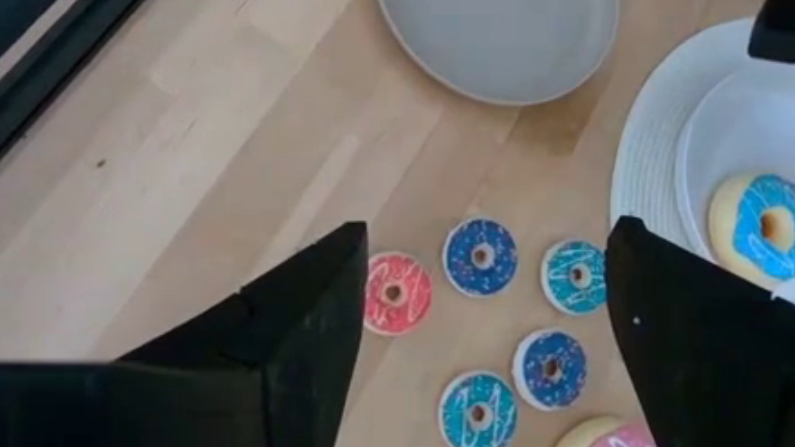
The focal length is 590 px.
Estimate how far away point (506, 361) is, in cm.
37.4
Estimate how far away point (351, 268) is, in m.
0.085
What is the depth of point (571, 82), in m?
0.420
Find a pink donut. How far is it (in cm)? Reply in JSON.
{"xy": [398, 294], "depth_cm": 35.6}
